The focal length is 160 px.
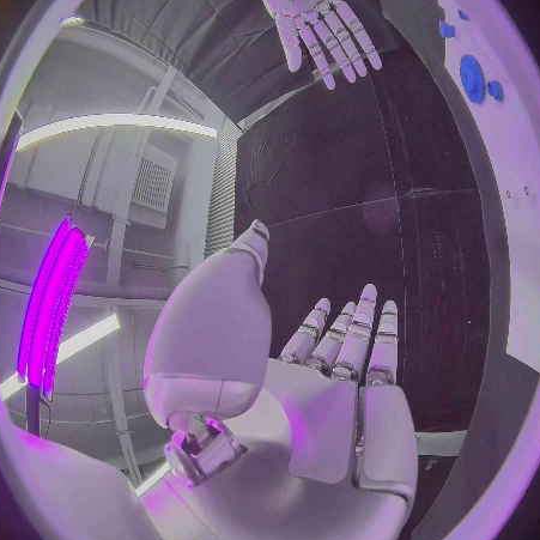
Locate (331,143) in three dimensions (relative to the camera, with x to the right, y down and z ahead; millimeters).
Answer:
(317, -531, 714)

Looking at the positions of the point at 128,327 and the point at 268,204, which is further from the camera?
the point at 128,327

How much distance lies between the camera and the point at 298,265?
78.0cm

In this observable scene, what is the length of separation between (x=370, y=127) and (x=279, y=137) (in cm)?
60.9

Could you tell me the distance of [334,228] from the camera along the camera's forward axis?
675mm

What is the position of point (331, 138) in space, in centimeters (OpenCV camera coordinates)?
(32.1, -55.8, 71.5)

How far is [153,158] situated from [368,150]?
2324 millimetres

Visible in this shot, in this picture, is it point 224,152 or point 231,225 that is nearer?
point 231,225

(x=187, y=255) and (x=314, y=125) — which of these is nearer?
(x=314, y=125)

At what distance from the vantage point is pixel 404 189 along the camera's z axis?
0.475 metres

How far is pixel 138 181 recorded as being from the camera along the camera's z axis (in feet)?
4.750

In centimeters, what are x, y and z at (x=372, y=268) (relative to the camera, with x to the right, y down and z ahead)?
(39.3, -0.4, 54.7)

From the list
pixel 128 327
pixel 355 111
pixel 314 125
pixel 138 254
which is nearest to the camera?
pixel 355 111

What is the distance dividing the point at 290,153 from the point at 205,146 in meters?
1.497

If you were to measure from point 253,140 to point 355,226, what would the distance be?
100.6 cm

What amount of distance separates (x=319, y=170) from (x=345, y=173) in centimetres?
14.8

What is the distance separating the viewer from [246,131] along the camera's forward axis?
48.50 inches

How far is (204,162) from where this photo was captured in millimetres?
1766

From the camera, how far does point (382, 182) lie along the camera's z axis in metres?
0.538

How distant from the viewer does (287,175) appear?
897 millimetres

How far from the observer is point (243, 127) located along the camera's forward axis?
1.300 meters

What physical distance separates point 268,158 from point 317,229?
1.939ft

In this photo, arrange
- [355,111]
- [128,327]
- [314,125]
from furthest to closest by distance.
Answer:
[128,327] > [314,125] > [355,111]
